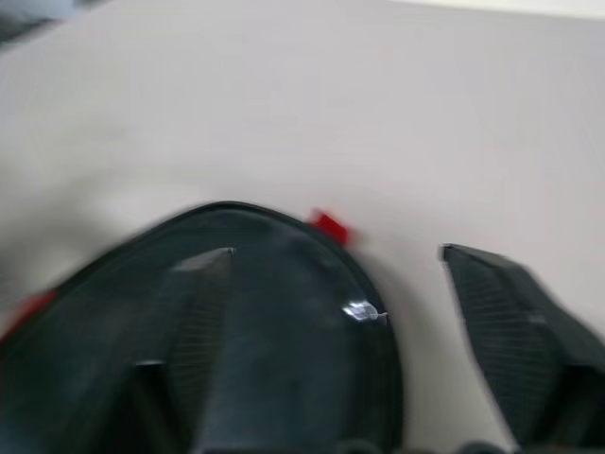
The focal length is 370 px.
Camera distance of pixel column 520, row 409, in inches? 2.7 inches, roughly.
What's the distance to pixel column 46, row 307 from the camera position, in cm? 19.4 centimeters.
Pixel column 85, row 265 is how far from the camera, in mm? I'd say 228 millimeters.
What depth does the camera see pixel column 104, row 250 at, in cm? Approximately 23.5 centimeters.
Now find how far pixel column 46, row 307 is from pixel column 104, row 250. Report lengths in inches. Best guess: 2.0 inches.
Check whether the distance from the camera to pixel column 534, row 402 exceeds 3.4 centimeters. Yes.
